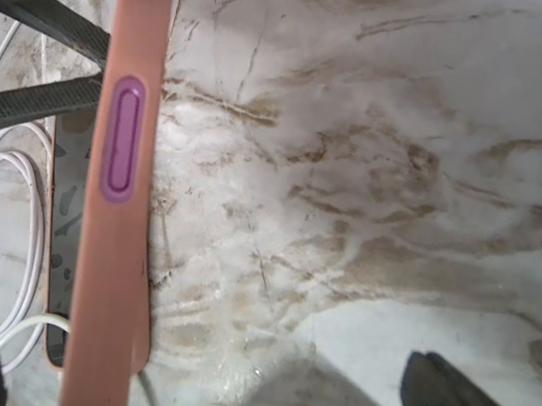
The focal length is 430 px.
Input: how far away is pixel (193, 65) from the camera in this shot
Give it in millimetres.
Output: Looks like 212 millimetres.
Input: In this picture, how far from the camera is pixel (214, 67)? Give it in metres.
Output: About 0.205 metres from the camera.
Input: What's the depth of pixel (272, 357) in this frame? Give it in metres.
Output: Around 0.179 metres.
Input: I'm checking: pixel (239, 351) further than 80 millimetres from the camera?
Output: Yep
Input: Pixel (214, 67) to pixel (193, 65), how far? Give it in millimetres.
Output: Around 15 millimetres.
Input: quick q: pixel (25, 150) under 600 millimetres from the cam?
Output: Yep
